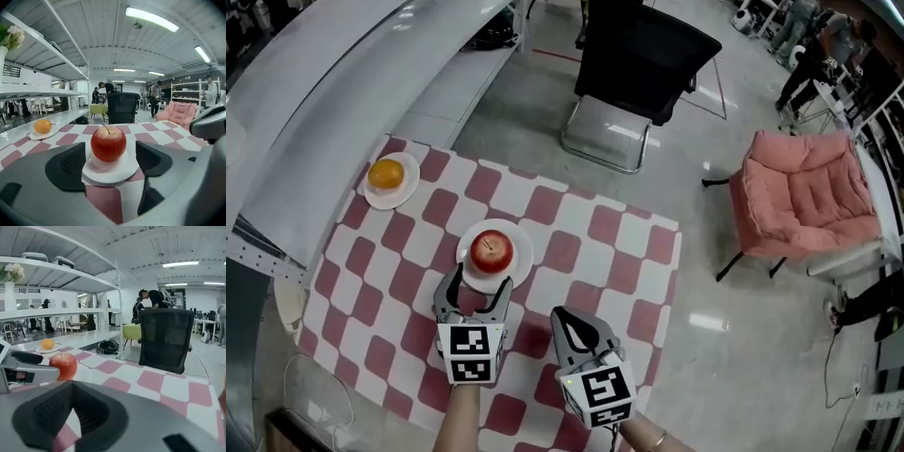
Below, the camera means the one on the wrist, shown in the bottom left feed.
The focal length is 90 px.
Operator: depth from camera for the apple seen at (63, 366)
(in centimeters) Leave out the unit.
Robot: 20.2
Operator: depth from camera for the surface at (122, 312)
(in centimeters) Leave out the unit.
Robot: 183.8
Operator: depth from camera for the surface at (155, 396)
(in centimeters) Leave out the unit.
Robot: 20.6
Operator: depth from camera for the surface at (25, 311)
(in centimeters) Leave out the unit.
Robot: 45.3
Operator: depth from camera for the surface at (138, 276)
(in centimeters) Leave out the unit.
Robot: 451.3
